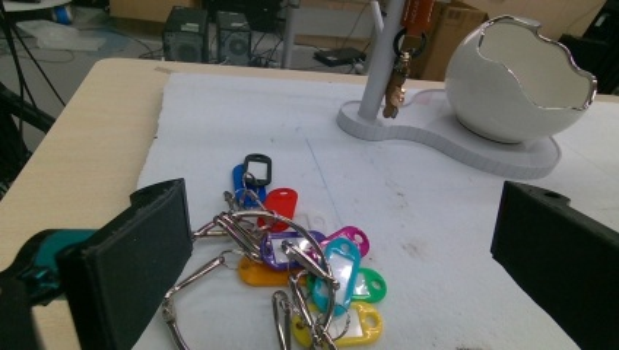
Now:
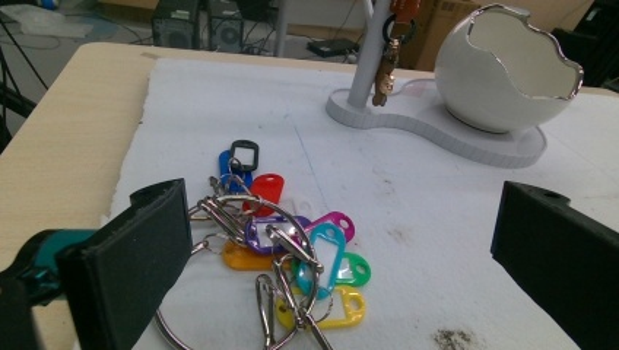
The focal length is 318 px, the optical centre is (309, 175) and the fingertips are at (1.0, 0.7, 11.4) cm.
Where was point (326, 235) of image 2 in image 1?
[341, 250]
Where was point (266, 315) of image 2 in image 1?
[283, 333]
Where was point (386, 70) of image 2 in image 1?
[396, 83]
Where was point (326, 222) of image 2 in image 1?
[340, 237]
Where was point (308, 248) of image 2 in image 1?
[323, 264]
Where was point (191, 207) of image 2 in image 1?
[206, 221]
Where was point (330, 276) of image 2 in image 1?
[346, 292]
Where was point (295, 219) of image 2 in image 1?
[309, 234]
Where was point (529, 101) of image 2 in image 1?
[542, 111]
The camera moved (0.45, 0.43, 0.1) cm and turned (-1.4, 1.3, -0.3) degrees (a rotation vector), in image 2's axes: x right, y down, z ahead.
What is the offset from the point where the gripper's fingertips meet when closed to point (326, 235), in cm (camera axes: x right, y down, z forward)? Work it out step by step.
Match in image 1: (341, 250)
Lens distortion: small
Corrected for the turn = (341, 250) rotated by (1.4, -1.3, 0.3) degrees = (333, 242)
Shift in x = 333 − 326 = 7 px, too small to triangulate
Estimated depth ≈ 19.3 cm
Right of the camera = (x − centre x) × depth ÷ focal length = (326 − 309) × 19.3 ÷ 318 = 1.0 cm
Down from the camera = (y − centre y) × depth ÷ focal length = (235 − 175) × 19.3 ÷ 318 = 3.6 cm
From the fingertips = (right, down, depth) − fingertips = (1.0, 3.6, 19.3) − (1.0, 0.7, 11.4) = (0.0, 2.9, 7.9) cm
Would closing now pinch that exact spot? no
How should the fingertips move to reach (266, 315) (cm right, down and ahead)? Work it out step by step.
Match in image 1: (283, 333)
Lens distortion: small
Corrected for the turn = (283, 333) rotated by (1.4, -1.3, 0.3) degrees = (275, 324)
Shift in x = 275 − 266 = 9 px, too small to triangulate
Estimated depth ≈ 15.6 cm
Right of the camera = (x − centre x) × depth ÷ focal length = (266 − 309) × 15.6 ÷ 318 = -2.1 cm
Down from the camera = (y − centre y) × depth ÷ focal length = (315 − 175) × 15.6 ÷ 318 = 6.9 cm
From the fingertips = (right, down, depth) − fingertips = (-2.1, 6.9, 15.6) − (1.0, 0.7, 11.4) = (-3.1, 6.2, 4.2) cm
Would closing now pinch that exact spot? no
